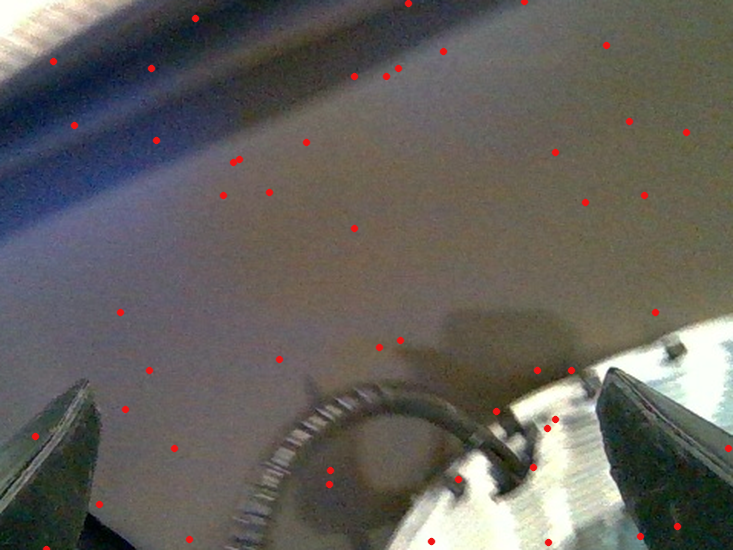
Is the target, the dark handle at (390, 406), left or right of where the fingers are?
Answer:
right
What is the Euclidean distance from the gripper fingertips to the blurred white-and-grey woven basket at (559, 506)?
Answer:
around 23.4cm
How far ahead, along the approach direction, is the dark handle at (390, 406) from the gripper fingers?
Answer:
around 7.8cm
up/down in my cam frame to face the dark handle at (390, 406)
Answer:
down
